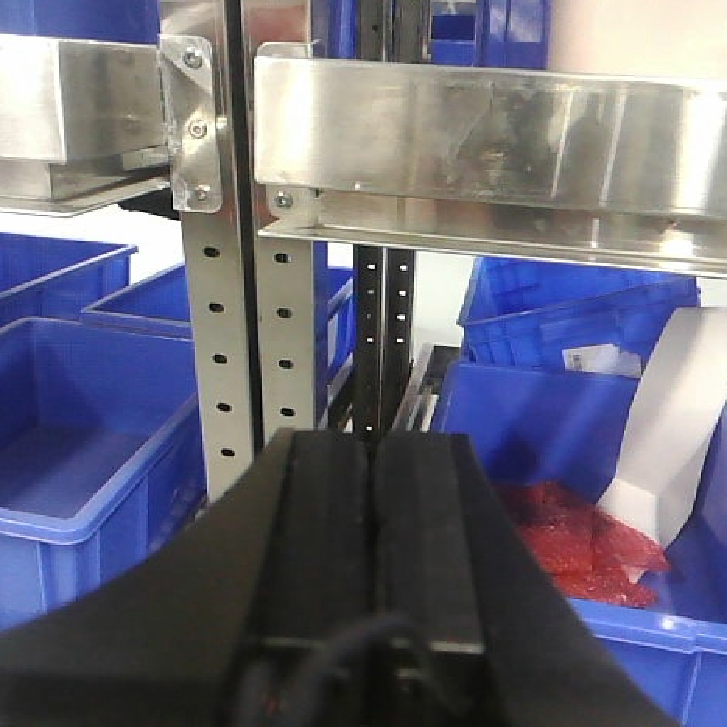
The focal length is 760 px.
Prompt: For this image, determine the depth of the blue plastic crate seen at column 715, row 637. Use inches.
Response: about 23.2 inches

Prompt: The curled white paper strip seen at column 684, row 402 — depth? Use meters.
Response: about 0.888 meters

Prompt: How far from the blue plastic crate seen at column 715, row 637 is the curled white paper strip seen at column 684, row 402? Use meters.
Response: about 0.350 meters

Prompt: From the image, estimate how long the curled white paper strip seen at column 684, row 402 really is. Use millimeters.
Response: about 277 millimeters

